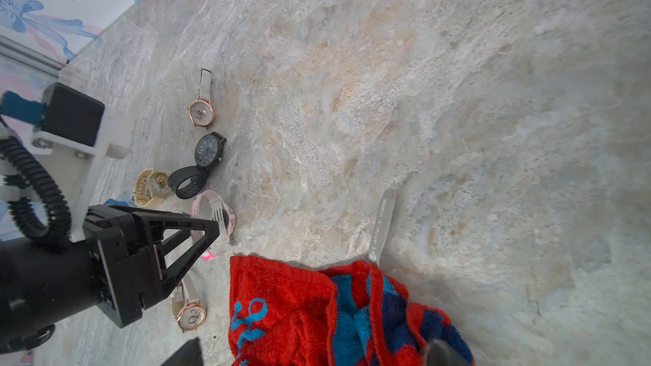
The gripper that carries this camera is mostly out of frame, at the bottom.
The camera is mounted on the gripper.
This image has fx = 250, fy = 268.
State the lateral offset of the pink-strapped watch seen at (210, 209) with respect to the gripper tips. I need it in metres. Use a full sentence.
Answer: Lining my fingers up with the pink-strapped watch seen at (210, 209) takes a sideways move of 0.133 m left.
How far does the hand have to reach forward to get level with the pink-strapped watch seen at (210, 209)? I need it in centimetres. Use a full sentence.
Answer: The axial distance from the jaws to the pink-strapped watch seen at (210, 209) is 20.6 cm.
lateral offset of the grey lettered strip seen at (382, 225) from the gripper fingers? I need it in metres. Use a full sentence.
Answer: The lateral offset of the grey lettered strip seen at (382, 225) from the gripper fingertips is 0.049 m right.
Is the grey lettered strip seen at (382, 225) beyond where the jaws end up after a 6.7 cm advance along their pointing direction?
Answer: yes
